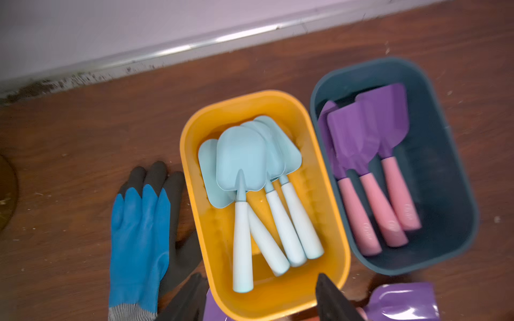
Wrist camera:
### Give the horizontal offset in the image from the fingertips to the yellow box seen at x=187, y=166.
Left by 85 millimetres.

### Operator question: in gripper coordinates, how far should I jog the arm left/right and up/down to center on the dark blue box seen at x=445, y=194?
Right by 262 millimetres, down by 49 millimetres.

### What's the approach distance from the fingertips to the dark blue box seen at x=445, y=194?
Approximately 149 millimetres.

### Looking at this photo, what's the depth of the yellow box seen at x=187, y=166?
Approximately 220 millimetres.

